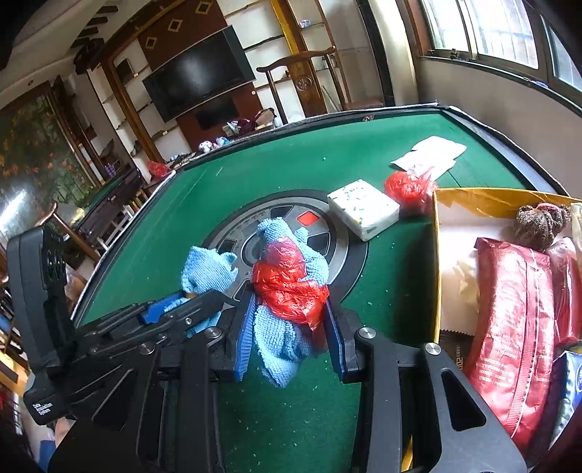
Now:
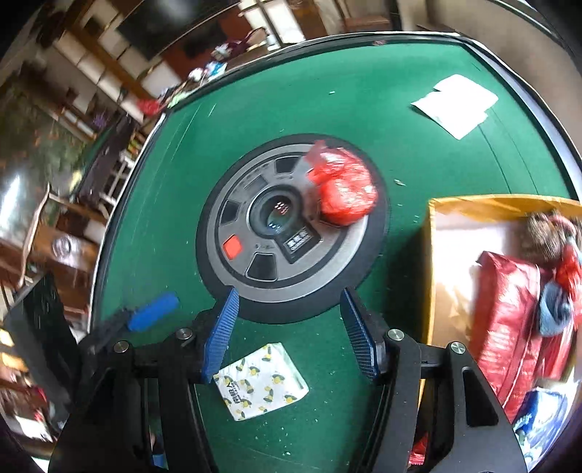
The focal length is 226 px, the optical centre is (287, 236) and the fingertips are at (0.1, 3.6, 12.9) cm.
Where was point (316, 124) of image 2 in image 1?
[308, 182]
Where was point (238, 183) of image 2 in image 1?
[236, 226]
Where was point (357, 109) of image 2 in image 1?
[345, 170]
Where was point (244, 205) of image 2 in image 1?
[239, 242]
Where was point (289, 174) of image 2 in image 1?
[282, 218]
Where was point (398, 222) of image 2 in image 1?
[377, 247]
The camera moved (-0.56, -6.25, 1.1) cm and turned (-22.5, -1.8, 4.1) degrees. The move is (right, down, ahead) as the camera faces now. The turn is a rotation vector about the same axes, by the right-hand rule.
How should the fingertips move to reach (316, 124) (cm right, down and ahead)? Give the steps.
In image 1: (308, 182)
Lens distortion: too large to triangulate
Depth by eye ≈ 27.6 cm
Right of the camera ≈ 3.9 cm
Down from the camera ≈ -15.1 cm
From the fingertips = (right, down, depth) - fingertips = (3.9, -15.1, 27.6) - (0.1, 3.6, 12.9) = (3.8, -18.7, 14.7) cm
Between the fingers? no
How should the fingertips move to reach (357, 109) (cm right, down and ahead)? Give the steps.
In image 1: (345, 170)
Lens distortion: too large to triangulate
Depth by eye ≈ 26.0 cm
Right of the camera ≈ 9.5 cm
Down from the camera ≈ -17.1 cm
From the fingertips = (right, down, depth) - fingertips = (9.5, -17.1, 26.0) - (0.1, 3.6, 12.9) = (9.4, -20.7, 13.1) cm
Between the fingers? no
